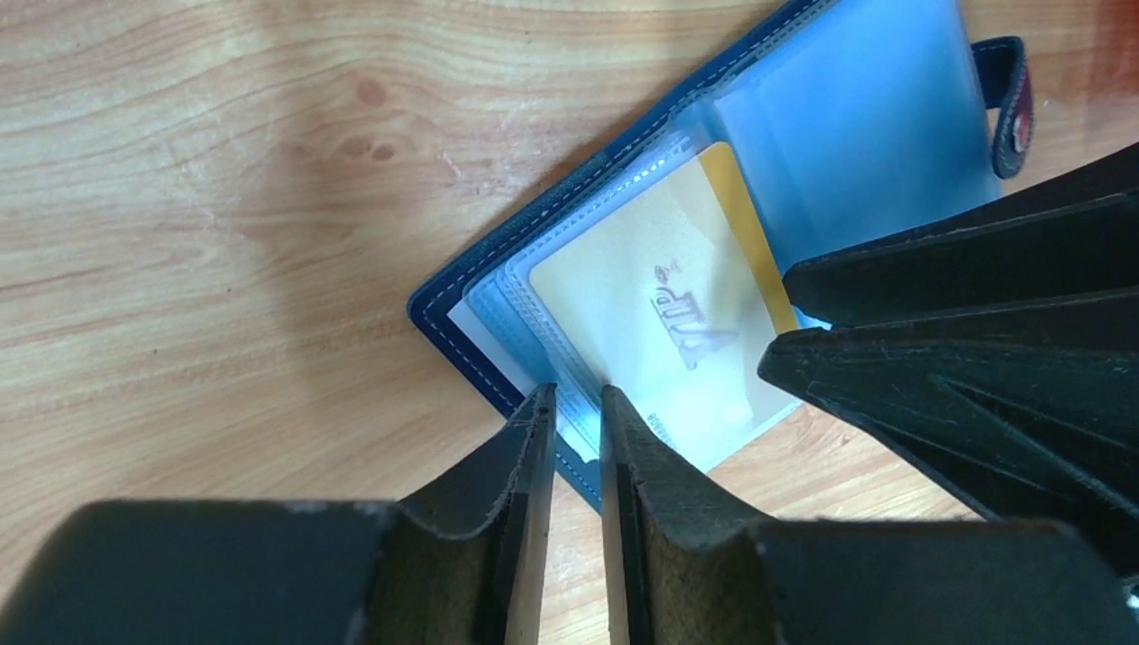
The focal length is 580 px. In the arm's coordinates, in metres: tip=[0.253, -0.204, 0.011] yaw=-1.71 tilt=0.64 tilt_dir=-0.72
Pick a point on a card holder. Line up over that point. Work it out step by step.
Card holder: at (844, 100)
Going straight down, the gripper lands at: (574, 396)
Offset right in the picture ~ 0.067 m
Offset up in the picture ~ 0.073 m
Picture right, in the arm's axes = (cos(yaw), sin(yaw)) = (cos(-1.71), sin(-1.71)) = (-0.139, -0.990)
Picture up, in the arm's axes = (-sin(yaw), cos(yaw)) = (0.990, -0.139)
Move = offset right * picture right + offset up * picture up = 0.067 * (-0.139, -0.990) + 0.073 * (0.990, -0.139) = (0.063, -0.076) m
New position = tip + move = (0.253, -0.204) + (0.063, -0.076) = (0.316, -0.280) m
Length of the move = sqrt(0.063**2 + (-0.076)**2) = 0.099 m
Lined up already (within 0.02 m)? 0.099 >= 0.02, so no
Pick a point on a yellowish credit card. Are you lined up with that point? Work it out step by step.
Yellowish credit card: at (662, 294)
Going straight down, the gripper lands at: (574, 396)
Offset right in the picture ~ 0.020 m
Offset up in the picture ~ 0.027 m
Picture right, in the arm's axes = (cos(yaw), sin(yaw)) = (cos(-1.71), sin(-1.71)) = (-0.139, -0.990)
Picture up, in the arm's axes = (-sin(yaw), cos(yaw)) = (0.990, -0.139)
Move = offset right * picture right + offset up * picture up = 0.020 * (-0.139, -0.990) + 0.027 * (0.990, -0.139) = (0.024, -0.024) m
New position = tip + move = (0.253, -0.204) + (0.024, -0.024) = (0.277, -0.228) m
Length of the move = sqrt(0.024**2 + (-0.024)**2) = 0.034 m
Lined up (within 0.02 m)? 0.034 >= 0.02, so no
